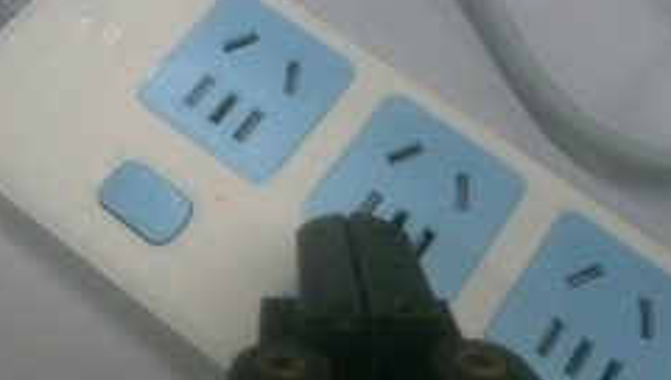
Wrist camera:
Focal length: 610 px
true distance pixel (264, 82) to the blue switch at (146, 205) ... 1.4 in
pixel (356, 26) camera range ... 6.7 in
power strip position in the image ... (37, 57)
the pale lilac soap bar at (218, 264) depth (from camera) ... no pale lilac soap bar in this image
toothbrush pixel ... not in view
